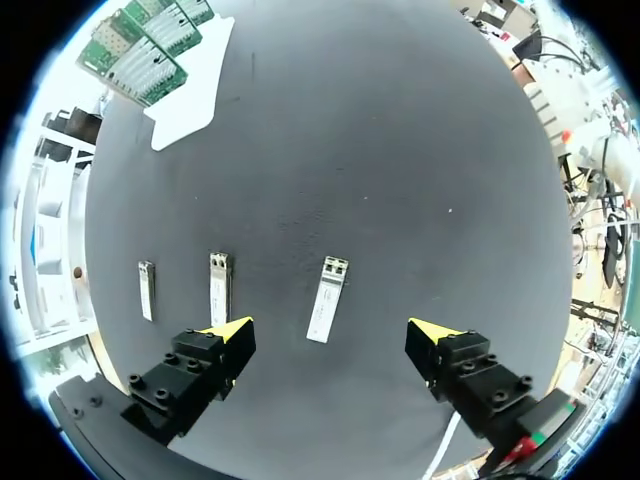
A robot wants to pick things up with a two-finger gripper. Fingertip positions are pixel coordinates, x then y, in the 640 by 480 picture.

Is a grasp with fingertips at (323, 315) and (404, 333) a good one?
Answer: No

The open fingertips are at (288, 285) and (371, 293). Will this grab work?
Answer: Yes

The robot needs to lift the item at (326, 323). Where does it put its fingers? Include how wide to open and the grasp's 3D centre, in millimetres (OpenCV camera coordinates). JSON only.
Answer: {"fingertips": [[300, 293], [353, 307]], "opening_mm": 36, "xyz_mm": [-2, 36, 133]}

